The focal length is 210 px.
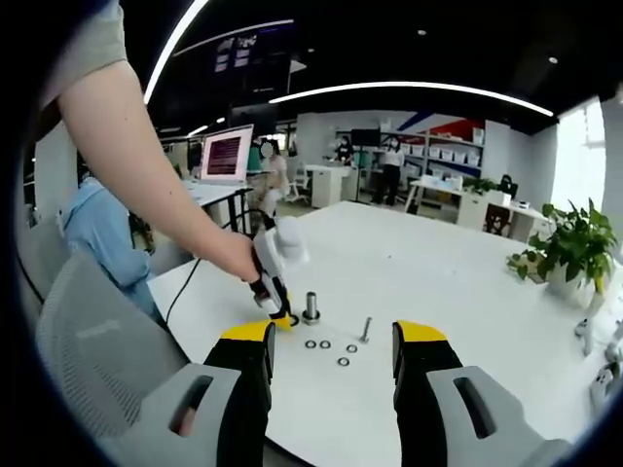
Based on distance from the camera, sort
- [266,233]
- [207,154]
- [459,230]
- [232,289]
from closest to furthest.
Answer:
[266,233] < [232,289] < [207,154] < [459,230]

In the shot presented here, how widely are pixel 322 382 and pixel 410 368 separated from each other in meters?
0.256

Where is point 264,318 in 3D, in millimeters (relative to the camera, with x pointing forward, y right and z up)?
(371, -126, -172)

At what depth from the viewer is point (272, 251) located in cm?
27.4

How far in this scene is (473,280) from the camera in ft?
1.621

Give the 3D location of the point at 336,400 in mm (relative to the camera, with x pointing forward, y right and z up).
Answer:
(218, 13, -237)

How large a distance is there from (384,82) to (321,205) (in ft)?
9.120

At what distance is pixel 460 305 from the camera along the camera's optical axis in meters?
0.402

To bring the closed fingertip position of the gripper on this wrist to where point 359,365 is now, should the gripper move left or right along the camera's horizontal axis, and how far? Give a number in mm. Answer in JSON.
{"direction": "right", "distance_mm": 41}

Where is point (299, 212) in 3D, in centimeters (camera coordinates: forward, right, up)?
(348.5, -47.8, 34.2)

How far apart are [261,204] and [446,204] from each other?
3.788 meters

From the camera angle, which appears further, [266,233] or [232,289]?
[232,289]

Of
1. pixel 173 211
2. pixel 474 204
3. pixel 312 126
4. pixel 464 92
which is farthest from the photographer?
pixel 312 126

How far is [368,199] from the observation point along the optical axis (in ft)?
14.808

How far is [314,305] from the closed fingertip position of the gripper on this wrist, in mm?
248

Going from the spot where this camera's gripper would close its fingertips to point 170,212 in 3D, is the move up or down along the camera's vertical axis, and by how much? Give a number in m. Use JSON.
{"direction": "up", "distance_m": 0.076}

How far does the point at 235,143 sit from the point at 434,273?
85.6 cm

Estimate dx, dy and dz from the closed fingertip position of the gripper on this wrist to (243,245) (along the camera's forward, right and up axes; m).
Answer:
(0.144, -0.128, 0.037)

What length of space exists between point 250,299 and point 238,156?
1.838 ft

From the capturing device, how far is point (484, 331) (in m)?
0.310

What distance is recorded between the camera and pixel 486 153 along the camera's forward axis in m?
3.546

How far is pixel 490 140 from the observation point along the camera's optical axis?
133.83 inches

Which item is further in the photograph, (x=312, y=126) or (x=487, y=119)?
(x=312, y=126)

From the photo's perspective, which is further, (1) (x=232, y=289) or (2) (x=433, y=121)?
(2) (x=433, y=121)

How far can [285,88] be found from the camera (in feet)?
1.878

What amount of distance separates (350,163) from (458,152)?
9.001 ft

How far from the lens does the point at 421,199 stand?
447.4 cm
